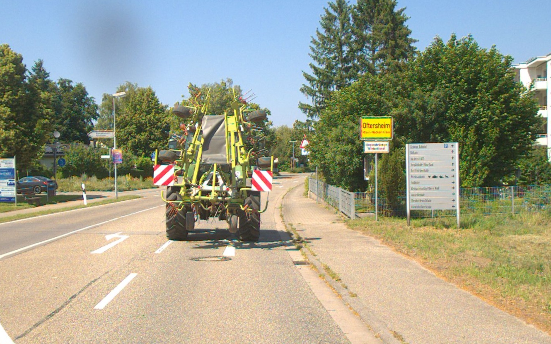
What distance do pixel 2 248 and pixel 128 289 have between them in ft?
19.5

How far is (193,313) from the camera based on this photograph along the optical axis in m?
7.68

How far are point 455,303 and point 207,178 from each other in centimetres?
824

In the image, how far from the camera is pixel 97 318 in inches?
285

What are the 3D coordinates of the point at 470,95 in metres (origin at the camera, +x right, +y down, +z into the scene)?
(6.91, -2.61, 24.33)

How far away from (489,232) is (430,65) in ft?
31.3

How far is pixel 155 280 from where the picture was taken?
1002 centimetres

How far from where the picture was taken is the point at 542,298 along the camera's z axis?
25.6 feet

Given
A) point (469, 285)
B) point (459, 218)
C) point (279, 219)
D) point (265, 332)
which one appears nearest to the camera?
point (265, 332)

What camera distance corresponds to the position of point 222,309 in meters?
7.91

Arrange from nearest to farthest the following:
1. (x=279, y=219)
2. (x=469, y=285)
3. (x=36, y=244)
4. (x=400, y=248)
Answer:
(x=469, y=285) → (x=400, y=248) → (x=36, y=244) → (x=279, y=219)

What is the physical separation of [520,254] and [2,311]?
9.33 metres

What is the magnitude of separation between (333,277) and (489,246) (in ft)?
16.2

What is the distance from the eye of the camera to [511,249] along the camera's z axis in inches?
539

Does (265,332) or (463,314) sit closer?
(265,332)

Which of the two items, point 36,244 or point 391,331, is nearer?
point 391,331

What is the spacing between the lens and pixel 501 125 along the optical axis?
25446 millimetres

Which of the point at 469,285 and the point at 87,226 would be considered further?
the point at 87,226

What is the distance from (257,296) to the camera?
8895 millimetres

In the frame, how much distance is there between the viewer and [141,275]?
10548mm

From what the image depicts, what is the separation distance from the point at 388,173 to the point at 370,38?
45.9 metres

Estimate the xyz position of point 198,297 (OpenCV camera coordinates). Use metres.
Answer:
(-1.00, 1.57, 8.70)

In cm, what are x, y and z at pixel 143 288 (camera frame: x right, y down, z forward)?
(-185, 156, 928)
